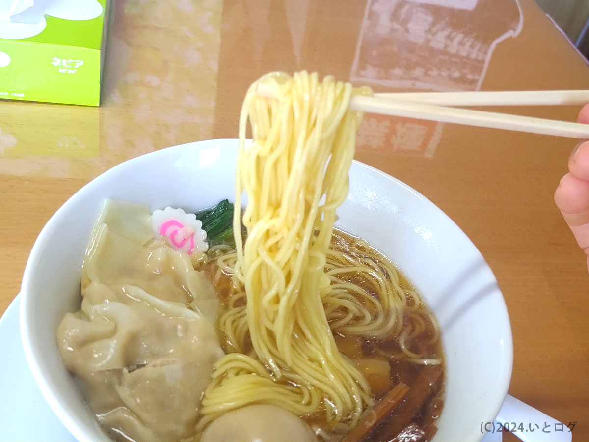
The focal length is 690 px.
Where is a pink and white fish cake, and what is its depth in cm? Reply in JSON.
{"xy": [179, 230], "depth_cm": 32.1}
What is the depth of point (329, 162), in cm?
26.9
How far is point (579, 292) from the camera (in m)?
0.350
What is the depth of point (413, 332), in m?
0.315
